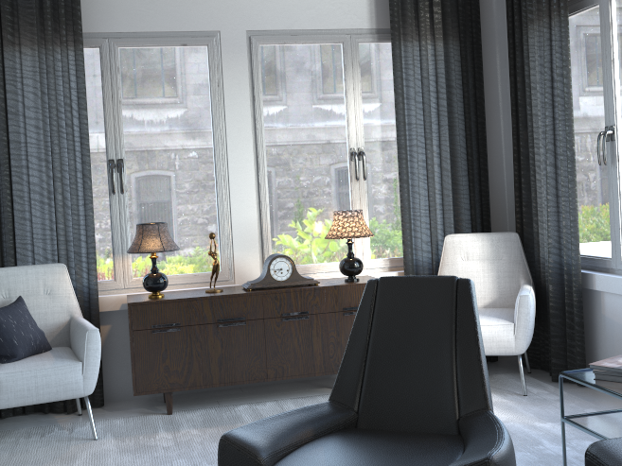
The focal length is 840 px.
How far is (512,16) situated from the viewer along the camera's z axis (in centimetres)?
491

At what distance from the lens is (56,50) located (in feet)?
14.9

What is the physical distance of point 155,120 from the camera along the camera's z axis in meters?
4.80

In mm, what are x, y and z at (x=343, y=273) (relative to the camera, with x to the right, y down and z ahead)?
(179, 226, 4675)

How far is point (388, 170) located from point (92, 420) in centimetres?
227

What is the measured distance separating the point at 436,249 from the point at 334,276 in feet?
2.08

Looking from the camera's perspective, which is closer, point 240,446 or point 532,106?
point 240,446

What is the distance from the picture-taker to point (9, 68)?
14.7 ft

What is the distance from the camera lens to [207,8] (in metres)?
4.82

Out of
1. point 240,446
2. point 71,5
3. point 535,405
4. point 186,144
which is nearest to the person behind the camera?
point 240,446

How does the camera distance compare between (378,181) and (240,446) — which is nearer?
(240,446)

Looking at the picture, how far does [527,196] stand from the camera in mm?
4904

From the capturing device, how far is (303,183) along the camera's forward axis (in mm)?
5007

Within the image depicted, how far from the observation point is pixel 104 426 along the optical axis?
167 inches

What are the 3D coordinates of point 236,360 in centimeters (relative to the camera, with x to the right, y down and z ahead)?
(-39, 67, 443)

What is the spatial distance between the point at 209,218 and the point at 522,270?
6.01ft

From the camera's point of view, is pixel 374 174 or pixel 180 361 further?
pixel 374 174

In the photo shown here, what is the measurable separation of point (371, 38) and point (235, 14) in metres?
0.83

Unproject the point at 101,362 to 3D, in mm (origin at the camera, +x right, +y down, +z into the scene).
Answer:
(-1154, 714, 4642)

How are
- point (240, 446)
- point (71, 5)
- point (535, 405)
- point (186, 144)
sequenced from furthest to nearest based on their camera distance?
1. point (186, 144)
2. point (71, 5)
3. point (535, 405)
4. point (240, 446)

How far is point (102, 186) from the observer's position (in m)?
4.74

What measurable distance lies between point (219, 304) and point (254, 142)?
3.46 feet

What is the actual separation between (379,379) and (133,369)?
6.29ft
